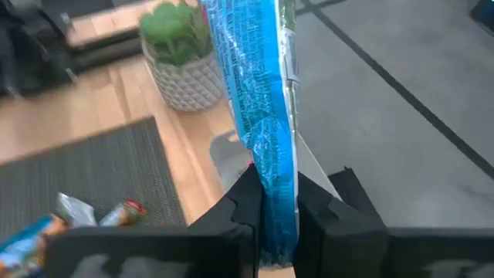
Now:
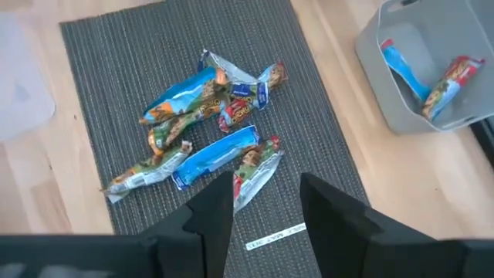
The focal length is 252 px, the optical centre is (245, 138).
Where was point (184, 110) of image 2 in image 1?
[16, 263]
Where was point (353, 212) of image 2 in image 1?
on the gripper
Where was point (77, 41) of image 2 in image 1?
out of view
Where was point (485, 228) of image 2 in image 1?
out of view
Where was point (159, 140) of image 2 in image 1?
out of view
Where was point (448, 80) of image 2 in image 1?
hidden
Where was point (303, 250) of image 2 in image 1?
out of view
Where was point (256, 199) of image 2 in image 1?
out of view
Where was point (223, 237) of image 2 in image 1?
on the gripper
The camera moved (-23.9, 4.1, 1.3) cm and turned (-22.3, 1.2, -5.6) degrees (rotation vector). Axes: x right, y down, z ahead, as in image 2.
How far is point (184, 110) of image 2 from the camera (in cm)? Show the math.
In image 1: (16, 263)
Lens distortion: small
With the camera's turn undone = (16, 263) rotated by (22.3, -1.2, 5.6) degrees = (22, 137)
Disparity in x = 22 - 184 = -162 px
Pixels from centre = 22 - 245 = -223 px
Depth = (focal length × move right - pixels from centre × move ahead) / disparity = (252 × (-23.9) - (-223) × 1.3) / (-162) = (-6022.8 - (-289.9)) / (-162) = -5732.9 / (-162) = 35.4 cm
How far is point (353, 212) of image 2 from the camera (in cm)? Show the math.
In image 1: it moves with the camera, so can't triangulate
Depth ≈ 6.7 cm
